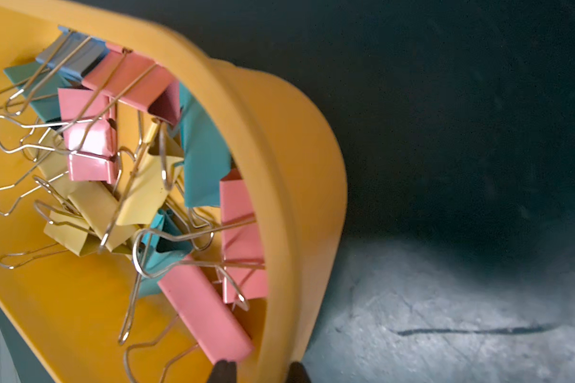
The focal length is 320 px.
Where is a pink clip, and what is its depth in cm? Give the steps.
Position in the image: (223, 341)
Endpoints: (172, 268), (238, 361)
Span in pixels = sqrt((238 - 172)^2 + (361 - 268)^2) = 114 px
Actual span: about 5.0 cm
Depth = focal length * actual span / span in pixels = 320 * 5.0 / 114 = 14.0 cm
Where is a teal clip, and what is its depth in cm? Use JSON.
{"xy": [208, 159], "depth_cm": 12.4}
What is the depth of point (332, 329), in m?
0.138
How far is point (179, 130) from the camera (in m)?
0.131
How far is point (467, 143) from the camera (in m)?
0.095
